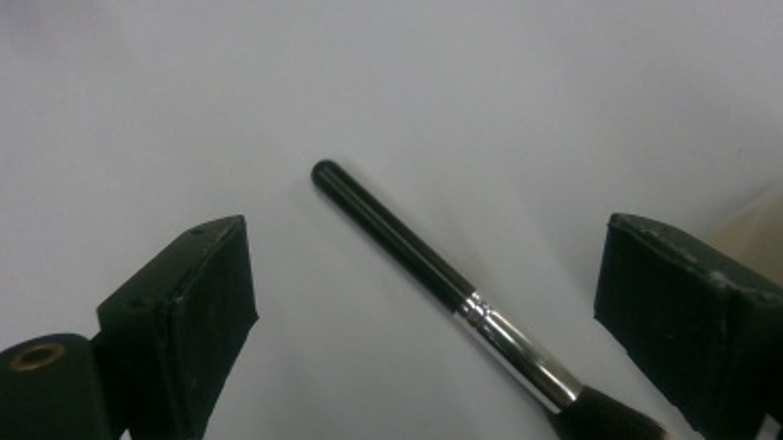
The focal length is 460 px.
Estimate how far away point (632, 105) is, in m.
0.173
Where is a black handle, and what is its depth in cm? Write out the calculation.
Position in the image: (407, 249)
Edges: (315, 167), (462, 299)
Size in pixels = √((462 - 315)² + (299 - 167)²) = 198 px
Actual size ≈ 7.3 cm
Depth = focal length · actual size / size in pixels = 460 · 7.3 / 198 = 17.0 cm
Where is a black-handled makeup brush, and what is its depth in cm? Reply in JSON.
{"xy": [611, 436], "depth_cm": 13.9}
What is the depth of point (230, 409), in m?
0.166
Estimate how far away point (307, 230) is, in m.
0.177
